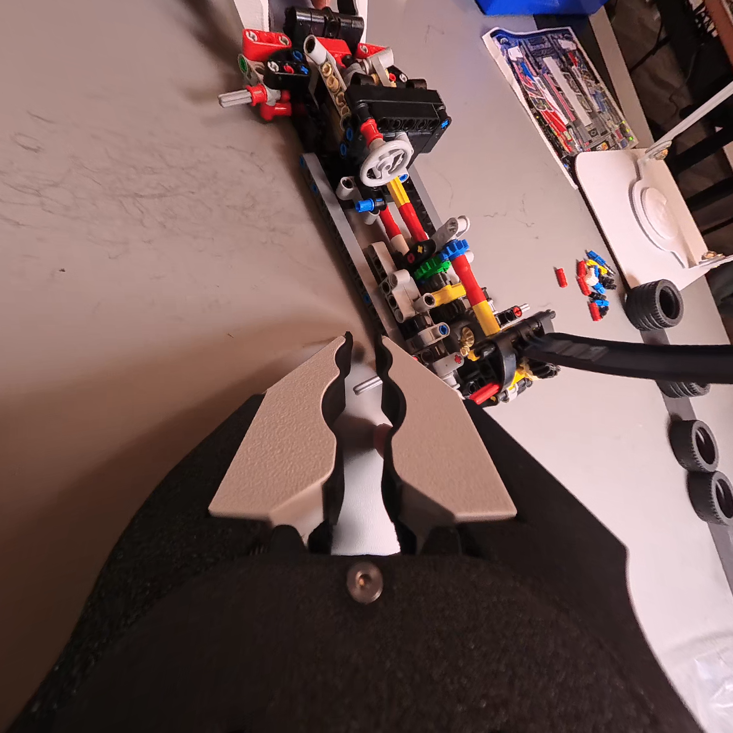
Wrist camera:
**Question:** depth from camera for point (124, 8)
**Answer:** By my estimate, point (124, 8) is 5.8 inches from the camera.

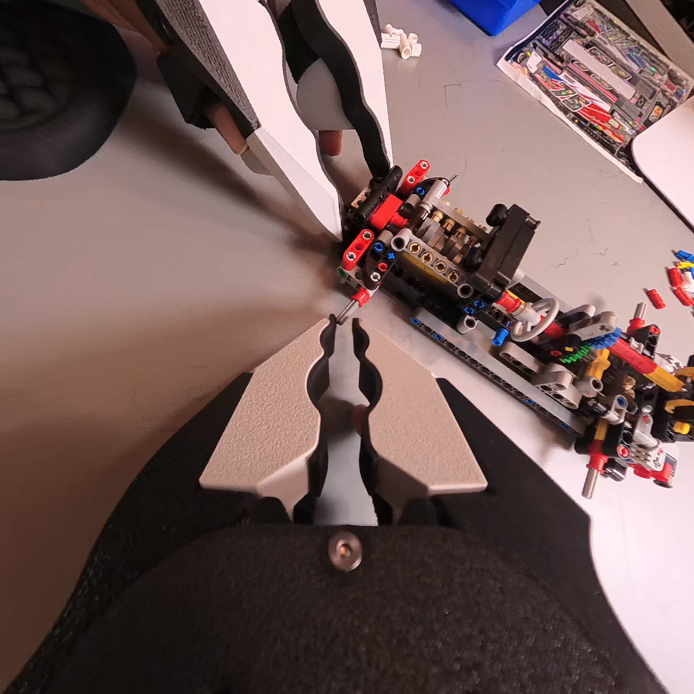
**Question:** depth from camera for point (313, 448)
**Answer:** By my estimate, point (313, 448) is 2.8 inches from the camera.

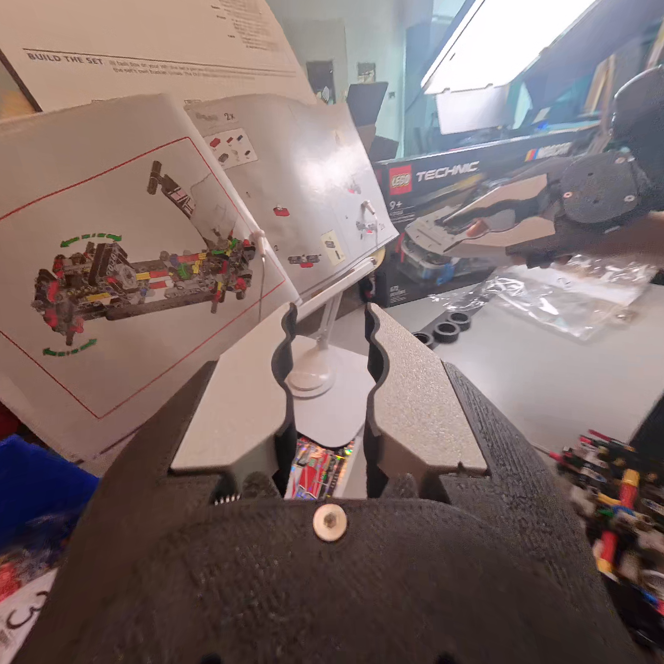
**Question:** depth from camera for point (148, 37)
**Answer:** By my estimate, point (148, 37) is 9.1 inches from the camera.

